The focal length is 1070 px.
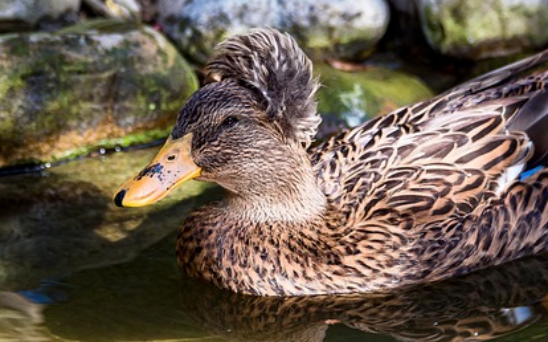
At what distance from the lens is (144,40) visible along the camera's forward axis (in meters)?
8.42

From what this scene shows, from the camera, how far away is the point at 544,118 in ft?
20.1

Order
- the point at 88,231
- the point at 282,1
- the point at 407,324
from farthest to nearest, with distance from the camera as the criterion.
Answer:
1. the point at 282,1
2. the point at 88,231
3. the point at 407,324

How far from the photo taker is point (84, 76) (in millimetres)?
8118

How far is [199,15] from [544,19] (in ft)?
9.90

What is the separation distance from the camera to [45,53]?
26.5 feet

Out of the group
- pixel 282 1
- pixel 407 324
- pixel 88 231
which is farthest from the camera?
pixel 282 1

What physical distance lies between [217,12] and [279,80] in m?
3.67

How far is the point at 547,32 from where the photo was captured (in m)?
9.39

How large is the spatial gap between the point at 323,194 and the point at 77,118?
2764mm

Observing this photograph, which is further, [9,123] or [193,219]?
[9,123]

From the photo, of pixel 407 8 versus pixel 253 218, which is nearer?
pixel 253 218

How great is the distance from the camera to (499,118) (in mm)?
6110

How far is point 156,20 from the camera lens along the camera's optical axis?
9680 millimetres

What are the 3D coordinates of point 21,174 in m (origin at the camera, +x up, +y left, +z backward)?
(-0.03, 1.85, -7.94)

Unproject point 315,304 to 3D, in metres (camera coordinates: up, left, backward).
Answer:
(-0.73, -0.23, -5.84)

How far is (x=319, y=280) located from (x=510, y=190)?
122 centimetres

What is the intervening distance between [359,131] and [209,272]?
1.20 metres

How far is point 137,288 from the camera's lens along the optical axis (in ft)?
20.0

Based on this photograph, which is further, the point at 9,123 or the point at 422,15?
the point at 422,15

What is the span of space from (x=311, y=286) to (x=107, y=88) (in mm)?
3022

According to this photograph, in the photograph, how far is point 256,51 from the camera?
219 inches

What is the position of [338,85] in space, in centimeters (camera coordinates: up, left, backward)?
(68, -51, -851)
